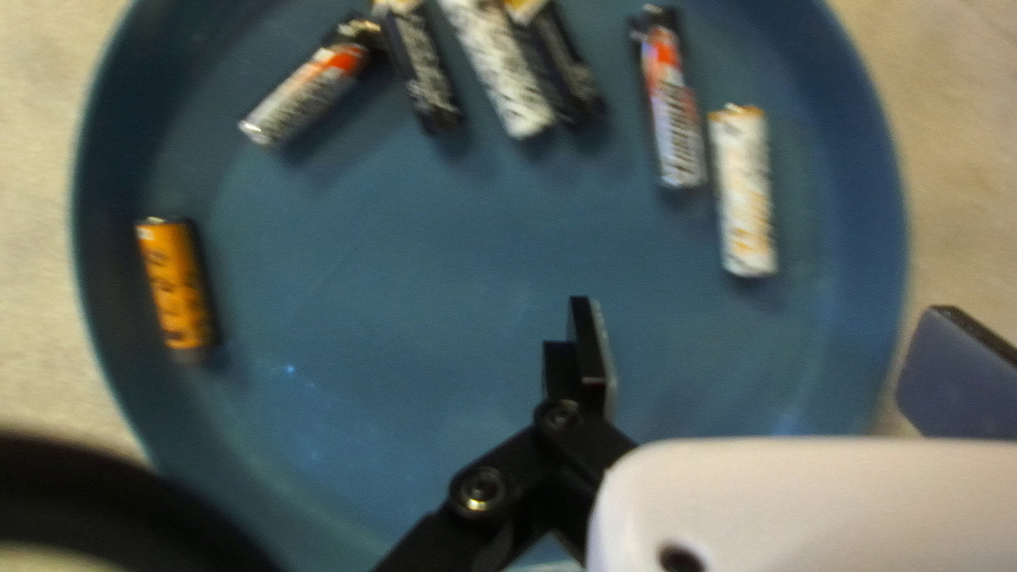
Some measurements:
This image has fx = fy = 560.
the white printed battery at [736, 124] longest dimension ... 5.2cm
object width the white printed battery at [736, 124] ... 1.5cm
the stubby orange battery at [164, 235] max extent ... 4.8cm
Euclidean the white printed battery at [736, 124]–the stubby orange battery at [164, 235] ... 17.8cm
